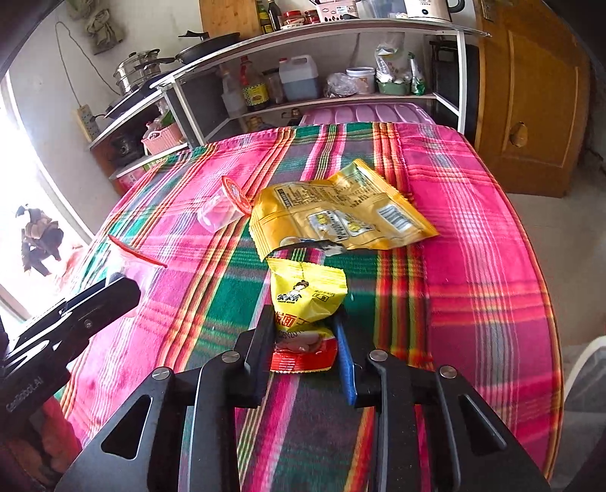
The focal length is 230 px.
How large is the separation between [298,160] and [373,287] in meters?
0.184

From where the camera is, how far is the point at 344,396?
10.2cm

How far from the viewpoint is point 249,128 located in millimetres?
1062

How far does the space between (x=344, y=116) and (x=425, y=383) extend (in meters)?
0.978

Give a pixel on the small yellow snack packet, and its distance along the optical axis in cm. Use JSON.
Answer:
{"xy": [307, 299], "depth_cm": 10.4}

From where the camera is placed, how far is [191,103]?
710 millimetres

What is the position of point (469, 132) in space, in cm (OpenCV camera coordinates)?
(70.0, -51.0, 68.3)

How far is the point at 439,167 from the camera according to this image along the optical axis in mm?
197

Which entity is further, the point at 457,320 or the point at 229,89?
the point at 229,89

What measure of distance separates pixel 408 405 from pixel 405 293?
8.6 centimetres

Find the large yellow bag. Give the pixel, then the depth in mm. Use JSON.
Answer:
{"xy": [341, 216], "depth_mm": 151}

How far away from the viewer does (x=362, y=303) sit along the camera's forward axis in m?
0.133

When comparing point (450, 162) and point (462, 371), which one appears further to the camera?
point (450, 162)

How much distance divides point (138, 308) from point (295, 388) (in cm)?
15.8

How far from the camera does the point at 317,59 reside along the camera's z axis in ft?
2.646

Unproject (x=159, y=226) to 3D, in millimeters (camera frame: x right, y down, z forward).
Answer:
(-173, -35, 246)

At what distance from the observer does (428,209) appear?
0.166 metres

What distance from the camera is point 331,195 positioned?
7.11 inches

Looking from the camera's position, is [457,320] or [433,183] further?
[433,183]
